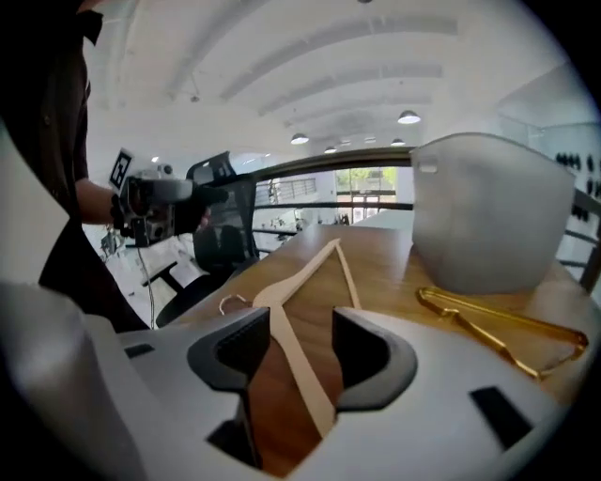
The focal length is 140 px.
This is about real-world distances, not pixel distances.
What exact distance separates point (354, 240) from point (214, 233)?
73.1 centimetres

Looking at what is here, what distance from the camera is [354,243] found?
359 millimetres

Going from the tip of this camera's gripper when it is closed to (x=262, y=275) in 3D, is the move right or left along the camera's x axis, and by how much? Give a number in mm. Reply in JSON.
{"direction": "left", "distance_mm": 73}

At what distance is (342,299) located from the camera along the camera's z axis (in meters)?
0.194

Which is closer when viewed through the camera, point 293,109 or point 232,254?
point 232,254

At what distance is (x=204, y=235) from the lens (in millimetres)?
741

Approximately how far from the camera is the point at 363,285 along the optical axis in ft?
0.704

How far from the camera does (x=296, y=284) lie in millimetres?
236

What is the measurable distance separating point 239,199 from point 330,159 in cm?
48.4

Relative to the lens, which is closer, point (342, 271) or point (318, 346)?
point (318, 346)

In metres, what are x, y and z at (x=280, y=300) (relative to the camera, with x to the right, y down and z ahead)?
(-0.031, 0.098, 0.203)

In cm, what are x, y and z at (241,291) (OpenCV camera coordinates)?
(-11.0, 10.4, 24.2)

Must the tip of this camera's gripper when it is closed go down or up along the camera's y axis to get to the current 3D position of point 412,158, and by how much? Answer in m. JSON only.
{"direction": "up", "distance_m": 0.233}

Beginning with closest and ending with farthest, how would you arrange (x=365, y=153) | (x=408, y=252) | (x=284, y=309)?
(x=284, y=309)
(x=408, y=252)
(x=365, y=153)

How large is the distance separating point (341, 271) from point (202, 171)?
33.86 inches

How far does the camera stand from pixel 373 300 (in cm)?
18.1

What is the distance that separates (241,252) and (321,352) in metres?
0.686

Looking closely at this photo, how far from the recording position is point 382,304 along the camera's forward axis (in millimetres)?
170

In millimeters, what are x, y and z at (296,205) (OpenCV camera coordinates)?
(-24, -177, 790)

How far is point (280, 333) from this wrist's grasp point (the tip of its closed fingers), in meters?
0.082

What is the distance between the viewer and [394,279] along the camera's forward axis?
0.210 metres

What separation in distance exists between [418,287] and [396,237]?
209mm

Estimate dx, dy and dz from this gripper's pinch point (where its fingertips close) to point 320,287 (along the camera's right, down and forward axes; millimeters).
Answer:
(41, 34, 121)

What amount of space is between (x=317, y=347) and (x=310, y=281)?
12.2cm

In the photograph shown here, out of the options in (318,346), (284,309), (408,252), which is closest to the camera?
(318,346)

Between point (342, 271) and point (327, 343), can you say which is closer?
point (327, 343)

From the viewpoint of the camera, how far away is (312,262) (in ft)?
0.969
